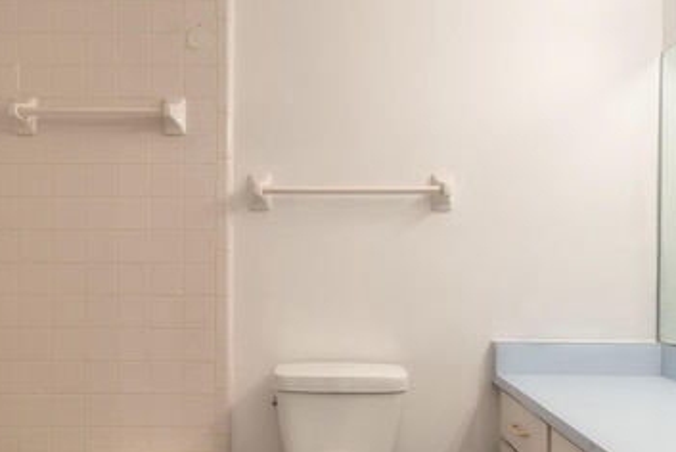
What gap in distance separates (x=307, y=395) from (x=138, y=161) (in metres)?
0.93

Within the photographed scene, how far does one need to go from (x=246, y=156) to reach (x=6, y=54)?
0.84 m

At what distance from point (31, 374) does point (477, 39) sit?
1.85m

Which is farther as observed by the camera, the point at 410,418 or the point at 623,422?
the point at 410,418

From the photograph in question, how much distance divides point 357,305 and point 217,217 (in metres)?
0.55

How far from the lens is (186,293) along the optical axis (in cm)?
165

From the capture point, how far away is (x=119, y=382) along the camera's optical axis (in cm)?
162

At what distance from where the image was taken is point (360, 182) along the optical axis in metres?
1.73

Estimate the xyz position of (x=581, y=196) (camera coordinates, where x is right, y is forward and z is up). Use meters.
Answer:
(0.82, 1.75, 0.09)

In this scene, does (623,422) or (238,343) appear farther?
(238,343)

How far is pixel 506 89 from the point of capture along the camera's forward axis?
1.76m

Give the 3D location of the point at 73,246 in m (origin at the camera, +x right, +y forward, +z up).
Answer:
(-0.87, 1.64, -0.07)

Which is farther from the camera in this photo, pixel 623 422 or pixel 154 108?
pixel 154 108

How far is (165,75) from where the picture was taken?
1.69 m

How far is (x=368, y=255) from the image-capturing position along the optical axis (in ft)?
5.63

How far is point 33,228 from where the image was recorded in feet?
5.36

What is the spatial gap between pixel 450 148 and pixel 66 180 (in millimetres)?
1281

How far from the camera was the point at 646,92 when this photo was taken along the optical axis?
1772 millimetres

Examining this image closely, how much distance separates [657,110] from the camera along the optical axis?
1.77m

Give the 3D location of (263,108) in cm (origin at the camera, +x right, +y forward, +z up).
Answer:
(-26, 173, 39)

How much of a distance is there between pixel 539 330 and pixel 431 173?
64 cm
